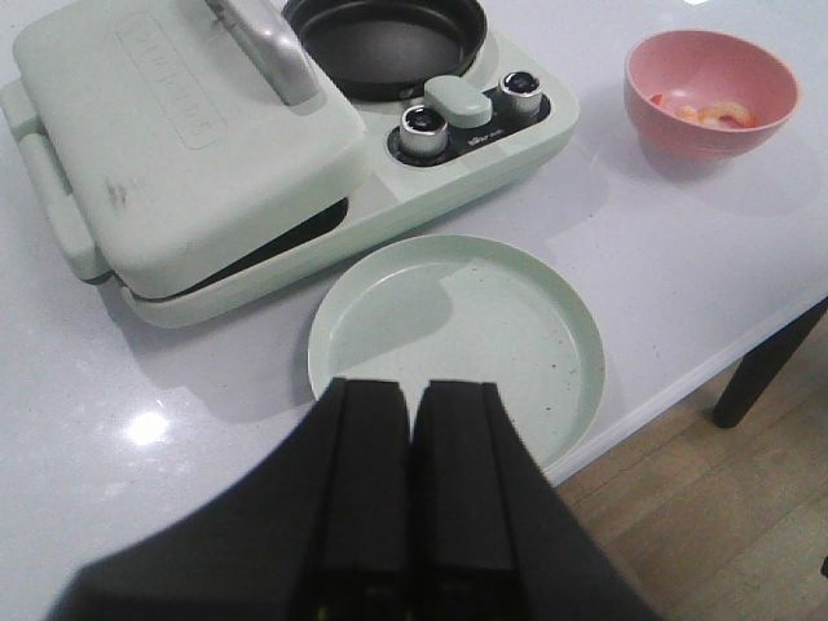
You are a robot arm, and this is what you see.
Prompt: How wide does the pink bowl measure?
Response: ~13.3 centimetres

